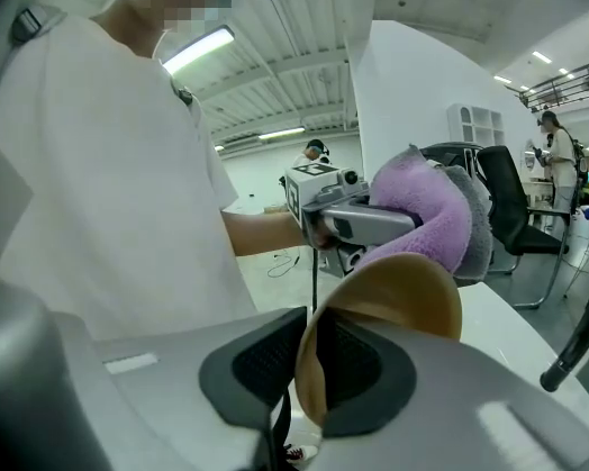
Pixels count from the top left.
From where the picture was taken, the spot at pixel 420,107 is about 1.582 m away.
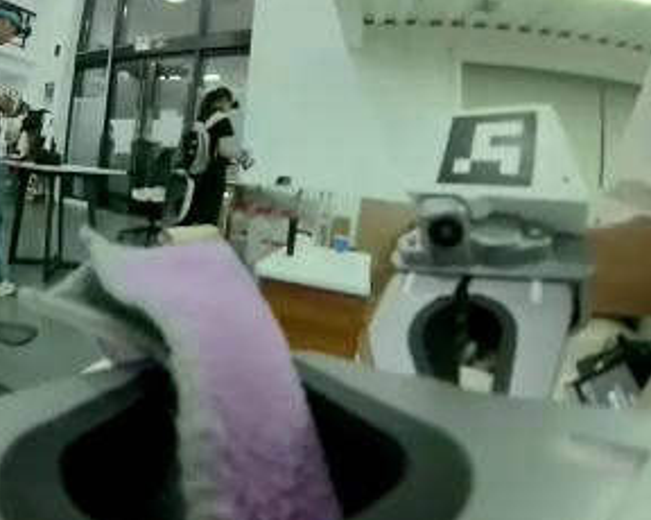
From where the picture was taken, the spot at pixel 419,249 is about 0.206 m away.
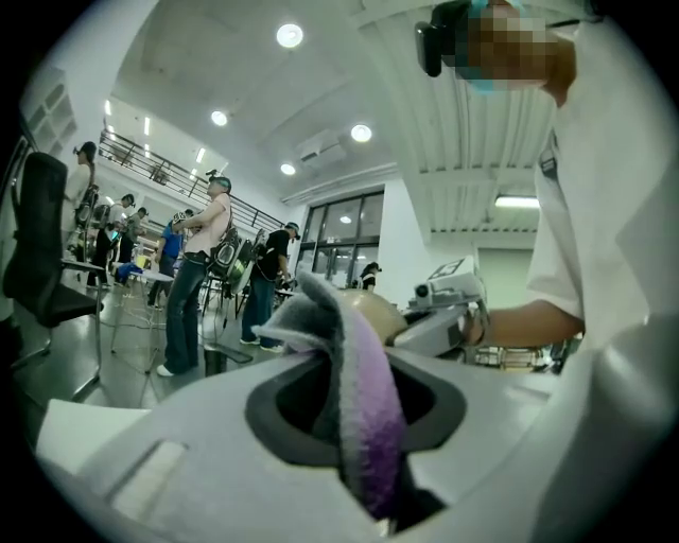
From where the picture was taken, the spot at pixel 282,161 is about 4.995 m away.
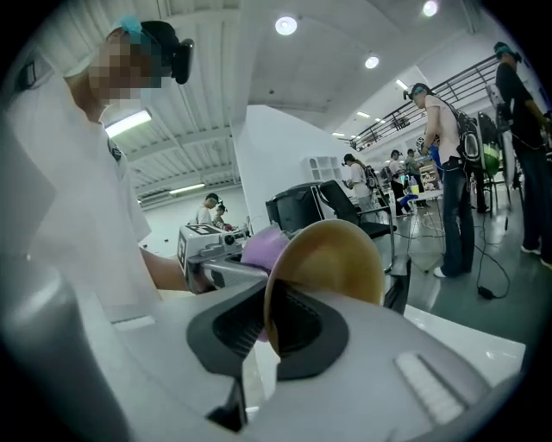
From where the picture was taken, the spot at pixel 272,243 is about 0.145 m away.
